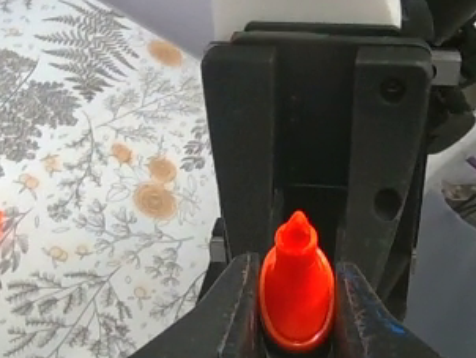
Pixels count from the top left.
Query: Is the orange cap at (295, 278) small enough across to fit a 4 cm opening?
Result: yes
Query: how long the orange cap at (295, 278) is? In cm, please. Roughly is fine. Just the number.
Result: 3
